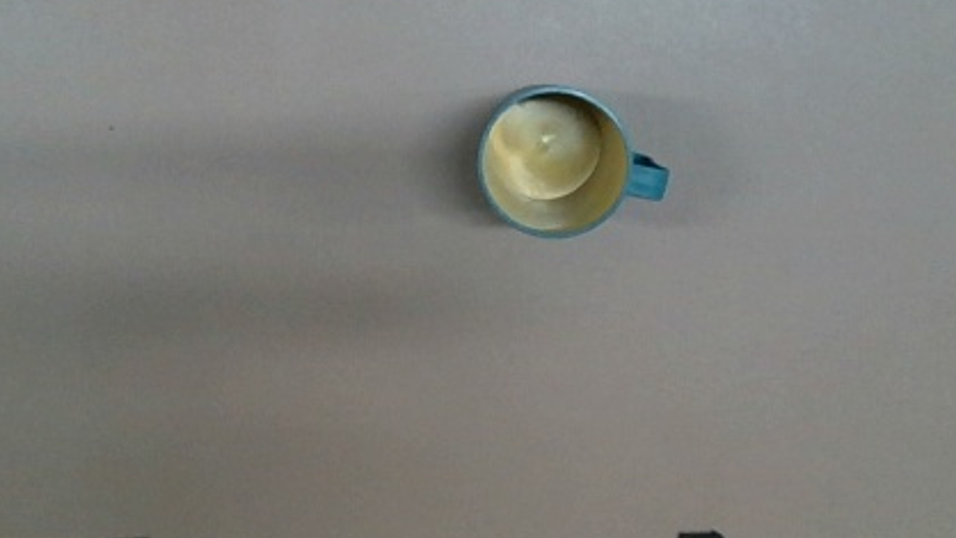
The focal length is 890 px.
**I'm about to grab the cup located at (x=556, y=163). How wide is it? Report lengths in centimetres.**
9.2

